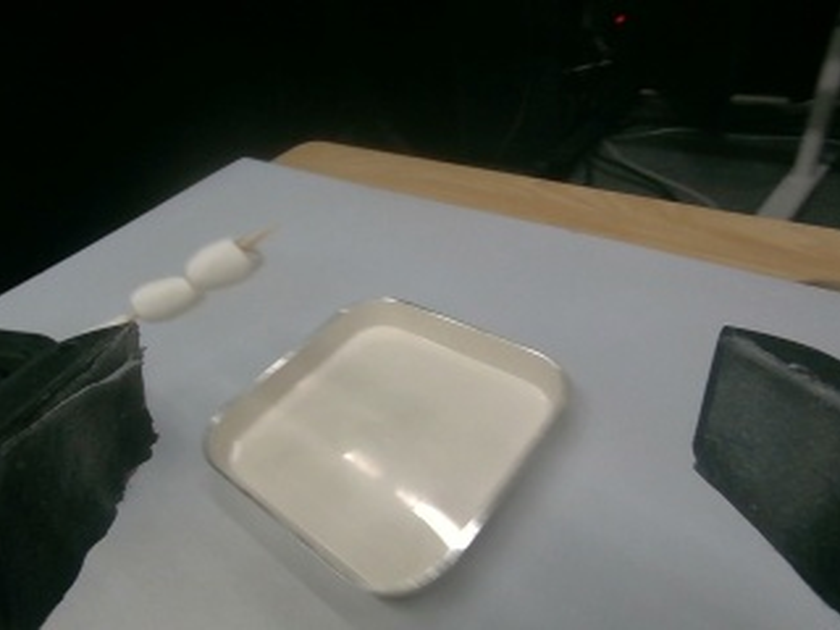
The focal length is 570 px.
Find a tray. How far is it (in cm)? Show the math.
Position in the image: (376, 439)
Opposite edges: (297, 533), (470, 328)
Span in the image = sqrt((470 - 297)^2 + (533 - 328)^2) = 268 px
True span: about 14.5 cm
Distance from the camera = focal length * true span / span in the image = 570 * 14.5 / 268 = 30.8 cm
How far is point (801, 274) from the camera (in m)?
0.354
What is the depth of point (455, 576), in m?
0.235
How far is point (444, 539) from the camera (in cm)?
24.7
